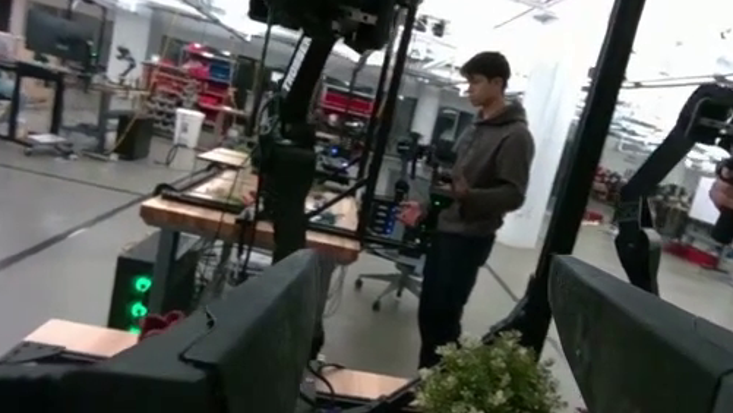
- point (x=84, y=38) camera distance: 5.03 m
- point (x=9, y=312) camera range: 2.36 m
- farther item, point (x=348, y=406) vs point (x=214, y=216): Point (x=214, y=216)
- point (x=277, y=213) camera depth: 0.70 m
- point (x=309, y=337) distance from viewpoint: 0.10 m
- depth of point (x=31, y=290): 2.60 m
